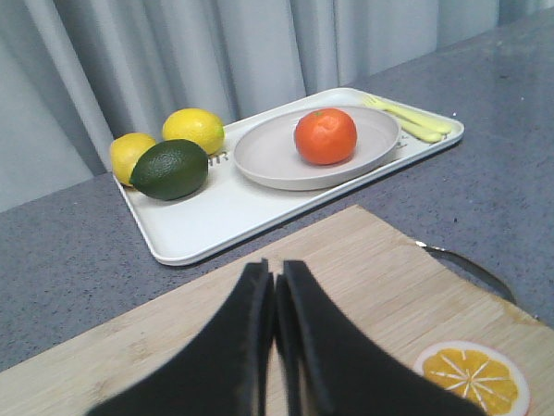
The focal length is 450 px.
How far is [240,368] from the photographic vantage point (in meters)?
0.070

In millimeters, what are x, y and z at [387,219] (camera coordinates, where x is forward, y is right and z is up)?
(419, 101, -10)

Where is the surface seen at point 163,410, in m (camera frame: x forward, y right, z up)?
(0.059, -0.014, -0.026)

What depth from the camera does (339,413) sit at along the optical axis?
0.058 metres

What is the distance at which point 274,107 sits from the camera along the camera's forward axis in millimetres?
730

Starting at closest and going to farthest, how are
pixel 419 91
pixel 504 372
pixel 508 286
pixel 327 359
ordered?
pixel 327 359
pixel 504 372
pixel 508 286
pixel 419 91

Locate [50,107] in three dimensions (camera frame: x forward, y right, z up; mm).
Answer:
(573, -288, 127)

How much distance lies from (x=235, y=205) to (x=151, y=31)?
314 mm

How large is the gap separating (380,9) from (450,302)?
2.027 ft

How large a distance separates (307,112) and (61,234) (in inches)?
13.63

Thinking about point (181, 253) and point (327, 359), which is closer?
point (327, 359)

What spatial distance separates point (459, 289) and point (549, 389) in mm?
82

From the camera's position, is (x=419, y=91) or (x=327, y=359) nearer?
(x=327, y=359)

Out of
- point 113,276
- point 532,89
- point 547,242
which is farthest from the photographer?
point 532,89

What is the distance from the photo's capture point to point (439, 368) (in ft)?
0.858

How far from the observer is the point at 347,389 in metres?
0.064

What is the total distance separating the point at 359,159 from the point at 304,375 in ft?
1.500

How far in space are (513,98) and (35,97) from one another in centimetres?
60.5

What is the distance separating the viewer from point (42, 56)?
55.2cm

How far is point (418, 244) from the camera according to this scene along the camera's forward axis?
37.8 centimetres

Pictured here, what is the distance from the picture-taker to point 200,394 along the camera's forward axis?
6.3 centimetres

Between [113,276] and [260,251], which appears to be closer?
[260,251]

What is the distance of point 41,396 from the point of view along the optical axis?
300mm
